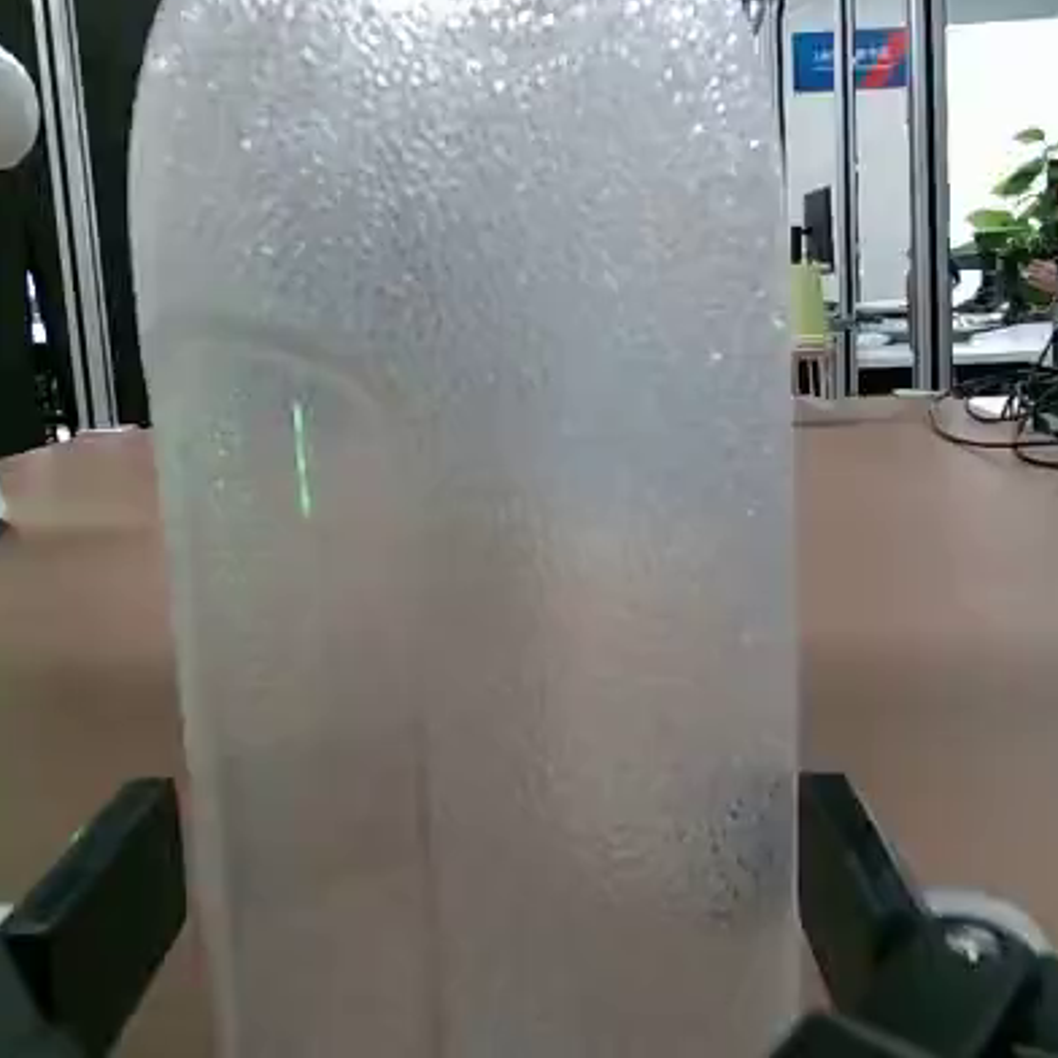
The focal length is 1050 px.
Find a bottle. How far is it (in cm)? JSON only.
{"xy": [460, 222], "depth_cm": 11.3}
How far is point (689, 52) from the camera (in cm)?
12.2
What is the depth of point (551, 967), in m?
0.130
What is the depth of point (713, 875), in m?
0.138
